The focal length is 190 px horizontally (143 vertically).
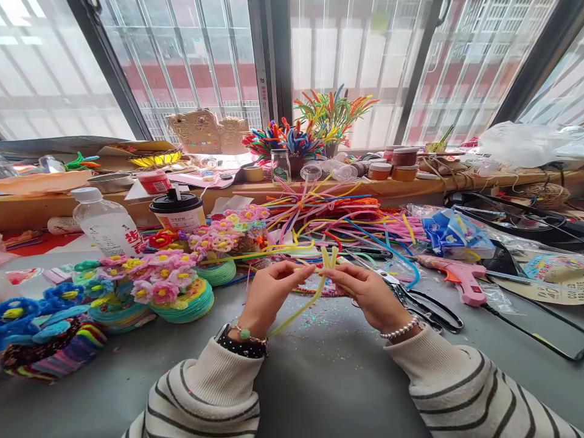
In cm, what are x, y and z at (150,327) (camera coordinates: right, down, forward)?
(-20.5, 21.0, 28.5)

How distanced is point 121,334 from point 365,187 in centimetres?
63.2

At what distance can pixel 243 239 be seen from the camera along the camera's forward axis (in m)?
0.389

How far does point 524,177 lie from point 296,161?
72.8cm

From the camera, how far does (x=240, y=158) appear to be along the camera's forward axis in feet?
2.836

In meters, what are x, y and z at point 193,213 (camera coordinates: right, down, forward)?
(-0.185, -0.013, 0.363)

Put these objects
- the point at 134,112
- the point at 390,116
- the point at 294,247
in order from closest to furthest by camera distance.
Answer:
the point at 294,247
the point at 134,112
the point at 390,116

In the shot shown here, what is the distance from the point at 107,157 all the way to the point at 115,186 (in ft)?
1.692

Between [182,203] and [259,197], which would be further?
[259,197]

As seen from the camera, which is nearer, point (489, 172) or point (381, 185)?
point (381, 185)

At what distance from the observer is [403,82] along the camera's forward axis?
0.930 m

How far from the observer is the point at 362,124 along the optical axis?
1063 millimetres

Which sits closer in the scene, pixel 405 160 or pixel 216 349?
pixel 216 349

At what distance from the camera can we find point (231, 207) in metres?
0.525

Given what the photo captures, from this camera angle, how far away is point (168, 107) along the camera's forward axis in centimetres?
93.3

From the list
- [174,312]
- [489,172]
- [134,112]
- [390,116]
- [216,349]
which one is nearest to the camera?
[216,349]

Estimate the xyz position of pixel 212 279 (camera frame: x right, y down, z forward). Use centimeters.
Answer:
(-13.1, 13.2, 32.2)

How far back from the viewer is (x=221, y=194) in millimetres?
536

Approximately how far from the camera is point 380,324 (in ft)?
0.722

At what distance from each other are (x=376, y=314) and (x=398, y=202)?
66.1 cm

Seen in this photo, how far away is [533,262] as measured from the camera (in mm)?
376

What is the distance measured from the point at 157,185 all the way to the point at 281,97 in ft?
2.729

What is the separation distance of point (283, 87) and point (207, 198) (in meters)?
0.802
